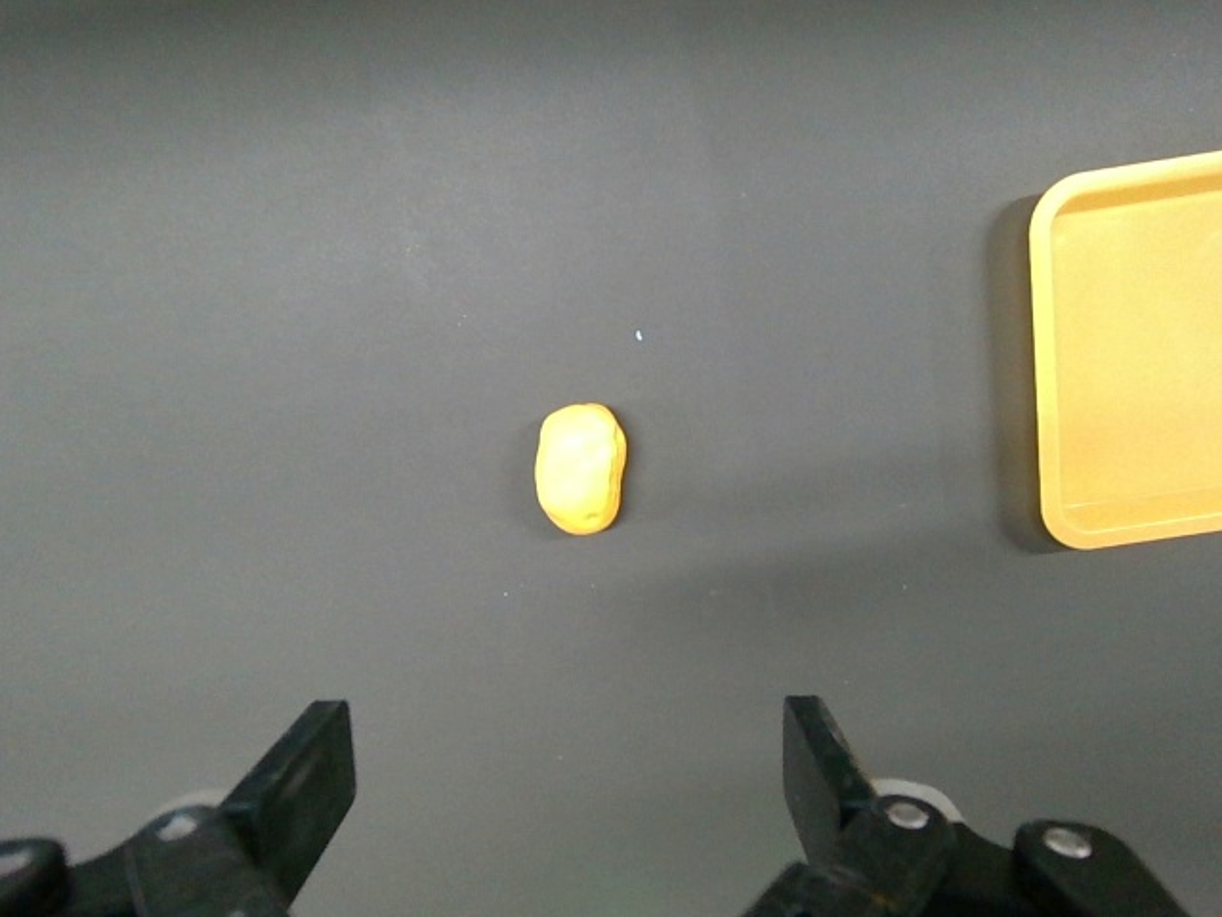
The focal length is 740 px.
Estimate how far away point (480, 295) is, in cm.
53.1
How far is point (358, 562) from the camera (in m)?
0.568
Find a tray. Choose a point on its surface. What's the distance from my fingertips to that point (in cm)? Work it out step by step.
Where the fingertips would meet: at (570, 746), depth ≈ 16.4 cm
Tray: at (1127, 239), depth ≈ 51.5 cm
Forward = object depth - fingertip depth = 51.5 - 16.4 = 35.1 cm
Right of the fingertips ≈ 36.9 cm
Down from the fingertips ≈ -22.2 cm
Total distance = sqrt(forward^2 + right^2 + down^2) = sqrt(35.1^2 + 36.9^2 + (-22.2)^2) = 55.6 cm
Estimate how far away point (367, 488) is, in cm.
55.7
